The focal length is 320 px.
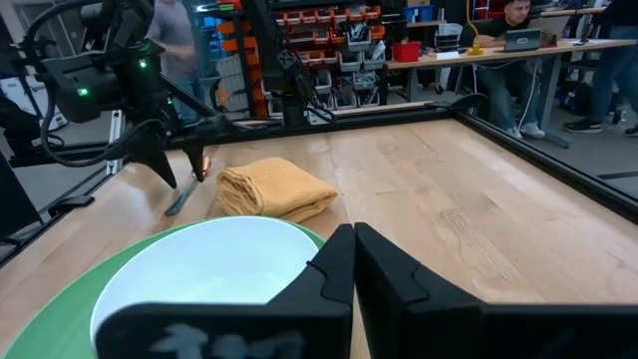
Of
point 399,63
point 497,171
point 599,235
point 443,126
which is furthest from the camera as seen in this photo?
point 399,63

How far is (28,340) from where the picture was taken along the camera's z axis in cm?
23.1

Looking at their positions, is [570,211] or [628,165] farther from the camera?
[628,165]

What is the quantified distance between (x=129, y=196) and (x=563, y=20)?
311.4 centimetres

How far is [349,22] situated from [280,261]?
6.969 ft

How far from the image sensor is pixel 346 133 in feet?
2.375

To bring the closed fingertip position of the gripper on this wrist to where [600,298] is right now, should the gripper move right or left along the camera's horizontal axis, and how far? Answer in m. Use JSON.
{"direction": "right", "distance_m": 0.217}

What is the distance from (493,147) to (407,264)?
57.9cm

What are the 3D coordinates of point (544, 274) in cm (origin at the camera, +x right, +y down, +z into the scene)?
(20.3, 8.6, 28.8)

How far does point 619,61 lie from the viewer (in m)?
2.753

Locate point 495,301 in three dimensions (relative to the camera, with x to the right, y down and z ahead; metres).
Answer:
(0.146, 0.102, 0.266)

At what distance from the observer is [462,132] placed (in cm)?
65.6

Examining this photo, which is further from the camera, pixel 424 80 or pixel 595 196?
pixel 424 80

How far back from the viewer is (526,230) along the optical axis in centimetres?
34.8

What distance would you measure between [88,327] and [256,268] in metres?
0.143

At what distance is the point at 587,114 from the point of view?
311.2 cm

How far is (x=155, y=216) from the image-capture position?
452 millimetres

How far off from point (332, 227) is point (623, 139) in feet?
10.866

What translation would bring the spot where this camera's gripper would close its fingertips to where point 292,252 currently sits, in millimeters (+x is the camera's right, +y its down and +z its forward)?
(-36, 45, 170)

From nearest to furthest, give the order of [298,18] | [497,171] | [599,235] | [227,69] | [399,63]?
1. [599,235]
2. [497,171]
3. [298,18]
4. [399,63]
5. [227,69]

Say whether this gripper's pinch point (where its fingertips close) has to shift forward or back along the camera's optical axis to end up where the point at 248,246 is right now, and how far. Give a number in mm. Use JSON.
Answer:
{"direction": "forward", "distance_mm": 186}

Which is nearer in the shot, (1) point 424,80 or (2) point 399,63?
(2) point 399,63

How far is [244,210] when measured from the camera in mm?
389

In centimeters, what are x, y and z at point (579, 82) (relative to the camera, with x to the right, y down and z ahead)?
(263.2, -99.8, 323.0)

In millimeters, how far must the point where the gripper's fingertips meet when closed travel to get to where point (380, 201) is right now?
331

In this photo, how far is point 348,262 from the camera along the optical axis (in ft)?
0.245

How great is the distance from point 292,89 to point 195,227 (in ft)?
1.506
